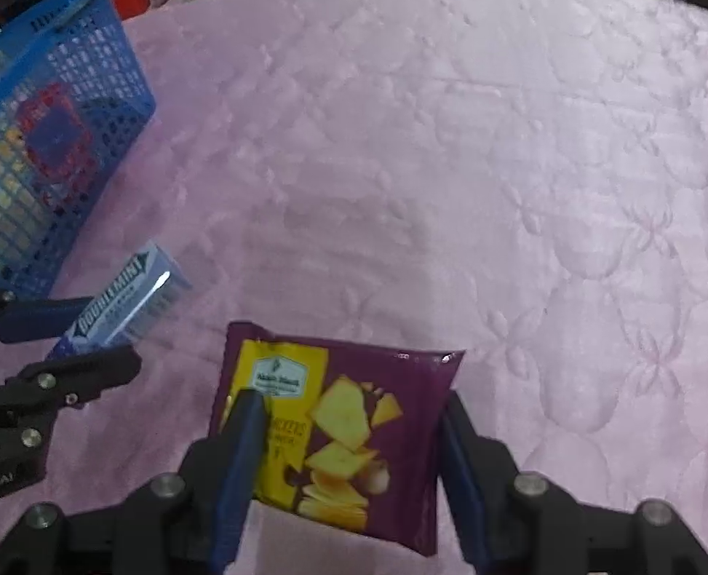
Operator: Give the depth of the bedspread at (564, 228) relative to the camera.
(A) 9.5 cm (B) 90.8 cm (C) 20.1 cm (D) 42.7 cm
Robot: (C) 20.1 cm
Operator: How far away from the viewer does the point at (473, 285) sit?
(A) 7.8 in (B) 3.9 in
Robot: (A) 7.8 in
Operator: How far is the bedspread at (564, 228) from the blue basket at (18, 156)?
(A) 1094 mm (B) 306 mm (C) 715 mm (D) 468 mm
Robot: (B) 306 mm
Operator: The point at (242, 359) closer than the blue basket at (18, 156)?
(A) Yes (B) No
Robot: (A) Yes
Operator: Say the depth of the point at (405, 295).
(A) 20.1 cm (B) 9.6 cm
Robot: (A) 20.1 cm
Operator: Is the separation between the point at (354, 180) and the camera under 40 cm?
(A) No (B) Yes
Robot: (B) Yes
